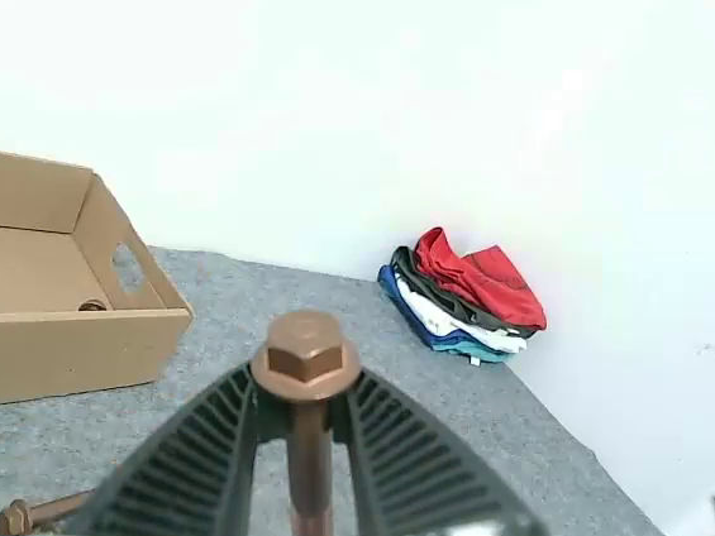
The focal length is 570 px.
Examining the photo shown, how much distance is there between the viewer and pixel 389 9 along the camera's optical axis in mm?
553

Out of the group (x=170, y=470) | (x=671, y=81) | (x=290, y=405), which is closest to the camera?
(x=170, y=470)

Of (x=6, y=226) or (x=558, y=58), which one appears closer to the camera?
(x=6, y=226)

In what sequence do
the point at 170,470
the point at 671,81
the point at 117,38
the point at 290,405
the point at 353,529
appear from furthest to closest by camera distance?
1. the point at 671,81
2. the point at 117,38
3. the point at 353,529
4. the point at 290,405
5. the point at 170,470

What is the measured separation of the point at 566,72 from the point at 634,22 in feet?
0.32

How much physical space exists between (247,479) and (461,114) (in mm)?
647

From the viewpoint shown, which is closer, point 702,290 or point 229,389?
point 229,389

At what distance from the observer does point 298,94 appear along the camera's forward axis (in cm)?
55.5

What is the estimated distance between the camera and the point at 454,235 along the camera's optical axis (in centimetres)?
82.7

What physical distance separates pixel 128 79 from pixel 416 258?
0.43 meters

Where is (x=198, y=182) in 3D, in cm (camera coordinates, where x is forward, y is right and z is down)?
(55.4, -15.6, -8.4)

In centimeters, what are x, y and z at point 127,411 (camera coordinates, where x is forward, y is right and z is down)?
(37.4, -15.3, 9.5)

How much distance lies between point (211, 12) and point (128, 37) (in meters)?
0.07

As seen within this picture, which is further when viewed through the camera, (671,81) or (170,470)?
(671,81)

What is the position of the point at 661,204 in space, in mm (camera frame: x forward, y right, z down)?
(680, 353, -74)

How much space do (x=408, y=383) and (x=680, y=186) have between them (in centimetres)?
38.5

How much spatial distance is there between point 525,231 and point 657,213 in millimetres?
167

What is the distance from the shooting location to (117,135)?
486mm

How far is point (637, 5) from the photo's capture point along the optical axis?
733 millimetres

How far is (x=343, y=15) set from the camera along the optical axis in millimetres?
532

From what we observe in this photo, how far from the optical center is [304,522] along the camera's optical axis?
137 millimetres

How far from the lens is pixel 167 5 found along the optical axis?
445mm

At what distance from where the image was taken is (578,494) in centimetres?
60.8
